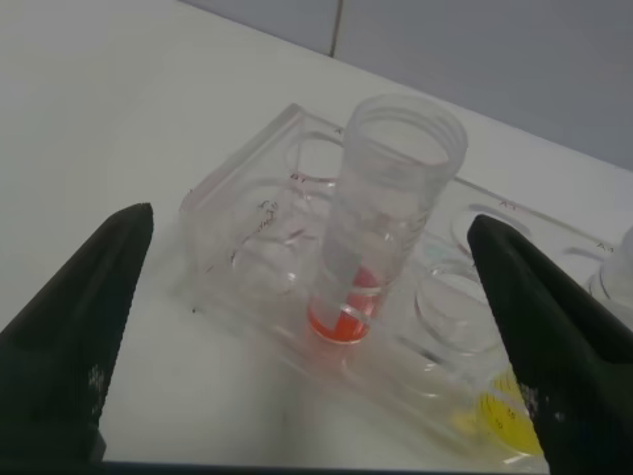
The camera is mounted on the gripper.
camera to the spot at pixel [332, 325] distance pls 7.8 inches
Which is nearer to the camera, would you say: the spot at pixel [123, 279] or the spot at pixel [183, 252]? the spot at pixel [123, 279]
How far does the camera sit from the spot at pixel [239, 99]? 12.6 inches
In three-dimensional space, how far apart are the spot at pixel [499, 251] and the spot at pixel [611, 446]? 1.9 inches
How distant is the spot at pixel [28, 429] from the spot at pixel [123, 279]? 1.8 inches
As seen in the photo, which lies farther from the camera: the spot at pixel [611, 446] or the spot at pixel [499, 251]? the spot at pixel [499, 251]
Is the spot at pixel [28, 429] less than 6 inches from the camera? yes
